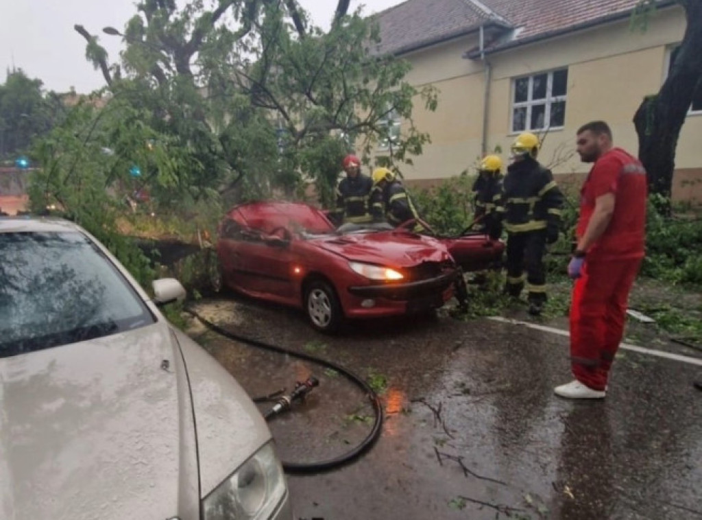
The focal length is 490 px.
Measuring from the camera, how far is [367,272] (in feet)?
15.4

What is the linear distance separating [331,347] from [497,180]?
3.52 m

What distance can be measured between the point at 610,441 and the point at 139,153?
457 cm

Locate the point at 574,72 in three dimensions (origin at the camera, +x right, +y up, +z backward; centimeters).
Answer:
(639, 537, -1395)

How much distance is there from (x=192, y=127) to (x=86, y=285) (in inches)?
203

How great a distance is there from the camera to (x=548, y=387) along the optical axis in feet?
12.5

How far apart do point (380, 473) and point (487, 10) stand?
59.0 ft

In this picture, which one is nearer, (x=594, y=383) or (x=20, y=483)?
(x=20, y=483)

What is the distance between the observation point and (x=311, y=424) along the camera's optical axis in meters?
3.35

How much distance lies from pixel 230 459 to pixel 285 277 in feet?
12.7

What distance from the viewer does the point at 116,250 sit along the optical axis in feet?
15.8

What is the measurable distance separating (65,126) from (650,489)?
527 centimetres

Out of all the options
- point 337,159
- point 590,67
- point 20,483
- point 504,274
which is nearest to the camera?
point 20,483

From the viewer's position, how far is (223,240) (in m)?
6.47

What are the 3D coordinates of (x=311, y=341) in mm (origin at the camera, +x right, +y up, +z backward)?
(-402, -835, -4969)

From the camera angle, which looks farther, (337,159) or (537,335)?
(337,159)

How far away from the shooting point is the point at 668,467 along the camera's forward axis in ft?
9.14

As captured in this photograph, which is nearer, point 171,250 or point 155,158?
point 155,158

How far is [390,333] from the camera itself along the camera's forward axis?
201 inches

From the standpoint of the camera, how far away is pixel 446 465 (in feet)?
9.39

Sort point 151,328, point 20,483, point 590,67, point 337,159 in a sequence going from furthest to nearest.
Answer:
point 590,67
point 337,159
point 151,328
point 20,483

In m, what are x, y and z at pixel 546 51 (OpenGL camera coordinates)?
(5.82, 6.21, -14.50)

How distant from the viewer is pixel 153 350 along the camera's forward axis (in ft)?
7.27
